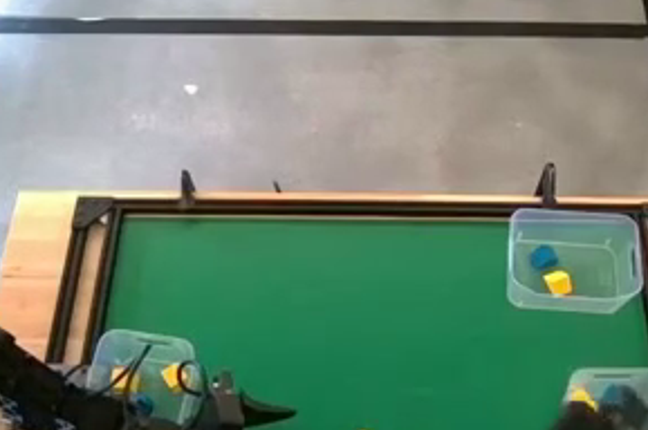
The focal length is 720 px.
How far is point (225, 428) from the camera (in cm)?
82.9
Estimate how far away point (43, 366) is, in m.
0.76
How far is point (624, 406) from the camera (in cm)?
81.0
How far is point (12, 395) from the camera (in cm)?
86.1
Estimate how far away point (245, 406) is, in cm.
90.8
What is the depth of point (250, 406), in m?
0.92
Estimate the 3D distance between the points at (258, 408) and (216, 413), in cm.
9.7
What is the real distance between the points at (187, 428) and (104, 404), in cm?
10.2
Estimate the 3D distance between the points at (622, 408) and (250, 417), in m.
0.46
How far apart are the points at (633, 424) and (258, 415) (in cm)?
45.9
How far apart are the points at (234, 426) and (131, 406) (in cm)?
12.8
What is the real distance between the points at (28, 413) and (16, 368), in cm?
18.1
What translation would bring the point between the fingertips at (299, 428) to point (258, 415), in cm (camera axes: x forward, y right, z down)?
-0.5, -5.2, -1.8
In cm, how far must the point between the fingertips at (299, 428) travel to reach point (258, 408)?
5.9
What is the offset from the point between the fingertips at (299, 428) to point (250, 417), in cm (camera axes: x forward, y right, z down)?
-0.4, -6.4, -1.5
